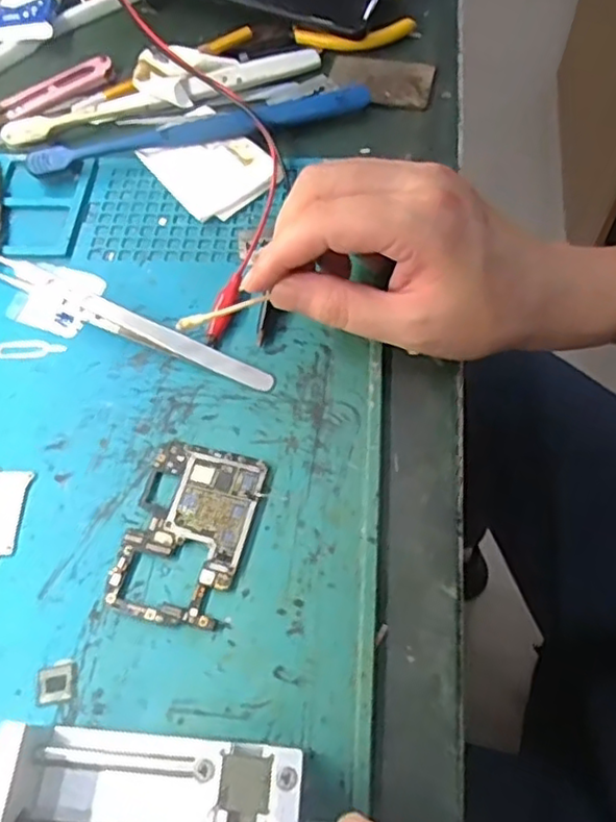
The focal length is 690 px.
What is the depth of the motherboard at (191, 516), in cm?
27.4
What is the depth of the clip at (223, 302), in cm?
32.0
